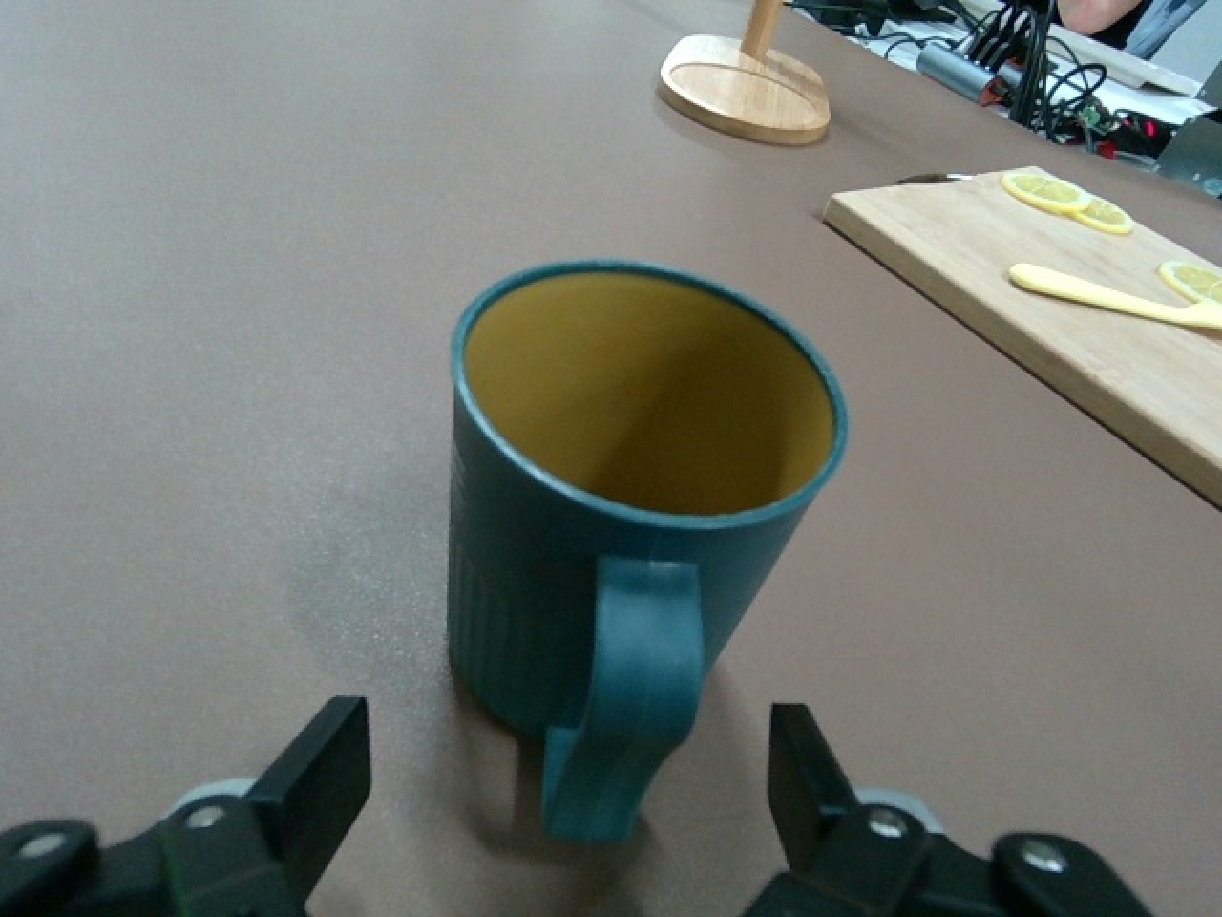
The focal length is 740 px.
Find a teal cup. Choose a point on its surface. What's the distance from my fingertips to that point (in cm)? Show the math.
Where the fingertips would meet: at (570, 746), depth ~ 16.4 cm
Teal cup: at (652, 428), depth ~ 21.1 cm
Ahead = object depth - fingertip depth = 21.1 - 16.4 = 4.7 cm
Right of the fingertips ~ 2.0 cm
Down from the fingertips ~ -7.3 cm
Total distance = sqrt(ahead**2 + right**2 + down**2) = sqrt(4.7**2 + 2.0**2 + (-7.3)**2) = 8.9 cm
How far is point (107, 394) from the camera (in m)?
0.244
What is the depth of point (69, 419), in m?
0.234
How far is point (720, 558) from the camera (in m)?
0.131
